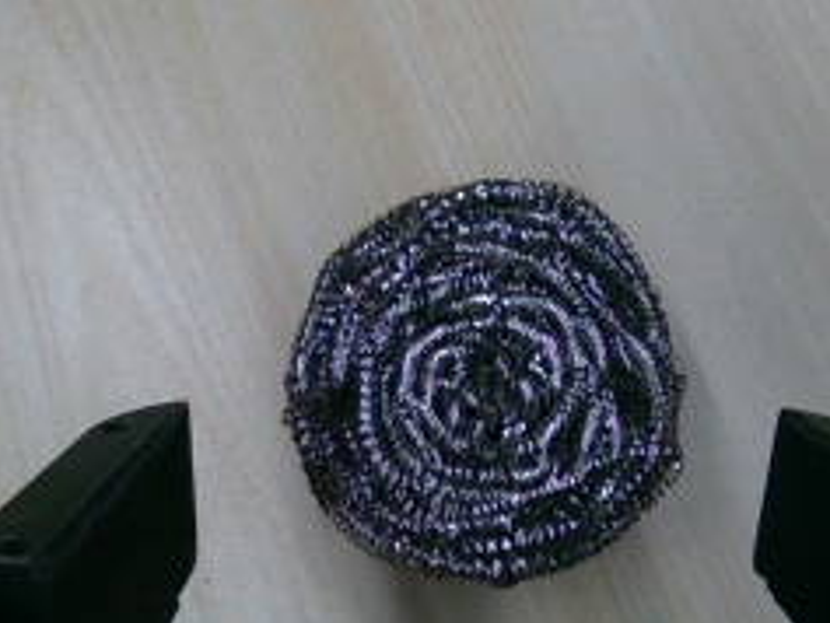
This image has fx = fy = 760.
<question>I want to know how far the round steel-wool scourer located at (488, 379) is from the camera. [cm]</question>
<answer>Looks like 10.1 cm.</answer>
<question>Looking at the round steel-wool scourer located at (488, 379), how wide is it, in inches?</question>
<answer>roughly 2.1 in</answer>
